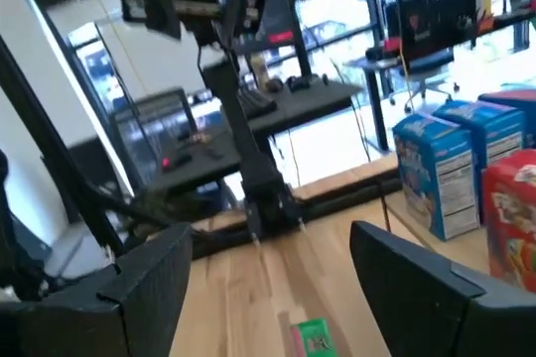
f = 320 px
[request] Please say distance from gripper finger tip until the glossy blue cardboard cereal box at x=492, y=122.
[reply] 30.4 cm
